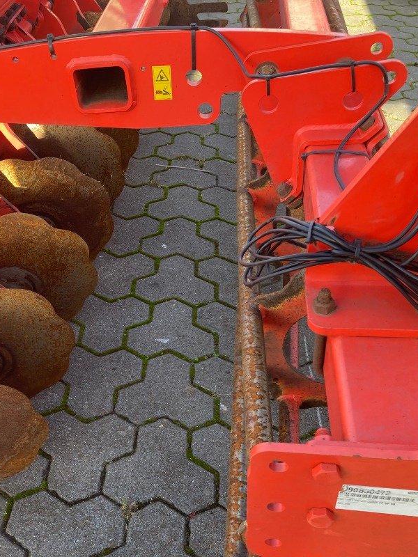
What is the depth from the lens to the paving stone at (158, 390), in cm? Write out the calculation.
Edge pixels: (116, 404), (213, 403)
Actual size across the line of sight ≈ 39.4 cm
Size in the image = √((213 − 116)² + (404 − 403)²) = 97 px
Focal length ≈ 590 px
Distance = focal length × actual size ÷ size in the image = 590 × 39.4 ÷ 97 = 239.6 cm
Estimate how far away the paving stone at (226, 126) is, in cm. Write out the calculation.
Edge pixels: (224, 113), (224, 136)
Actual size across the line of sight ≈ 16.3 cm
Size in the image = 136 − 113 = 23 px
Distance = focal length × actual size ÷ size in the image = 590 × 16.3 ÷ 23 = 418.1 cm
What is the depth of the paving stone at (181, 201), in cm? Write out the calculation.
Edge pixels: (148, 205), (215, 210)
Actual size across the line of sight ≈ 38.4 cm
Size in the image = √((215 − 148)² + (210 − 205)²) = 67 px
Distance = focal length × actual size ÷ size in the image = 590 × 38.4 ÷ 67 = 338.1 cm
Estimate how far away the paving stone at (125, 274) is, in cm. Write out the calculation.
Edge pixels: (96, 266), (153, 266)
Actual size across the line of sight ≈ 29.1 cm
Size in the image = 153 − 96 = 57 px
Distance = focal length × actual size ÷ size in the image = 590 × 29.1 ÷ 57 = 301.2 cm
